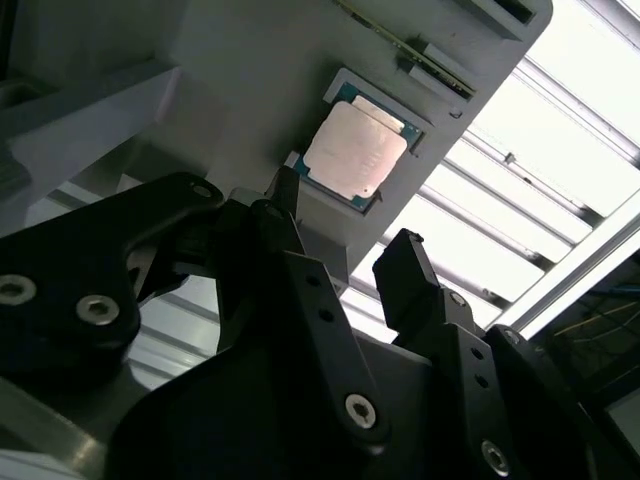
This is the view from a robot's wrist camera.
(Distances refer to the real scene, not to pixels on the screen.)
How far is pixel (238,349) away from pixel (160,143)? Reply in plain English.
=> They're about 17.4 centimeters apart.
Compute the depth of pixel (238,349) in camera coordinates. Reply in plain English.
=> About 7.5 centimeters.
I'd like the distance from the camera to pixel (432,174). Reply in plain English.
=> The depth is 23.0 centimeters.
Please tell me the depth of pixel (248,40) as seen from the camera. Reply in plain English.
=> Pixel (248,40) sits about 18.9 centimeters away.
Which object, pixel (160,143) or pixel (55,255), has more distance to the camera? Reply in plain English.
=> The more distant is pixel (160,143).
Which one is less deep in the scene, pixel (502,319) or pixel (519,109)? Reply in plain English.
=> Looks like pixel (519,109).
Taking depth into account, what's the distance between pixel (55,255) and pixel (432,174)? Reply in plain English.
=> My estimate is 20.1 centimeters.
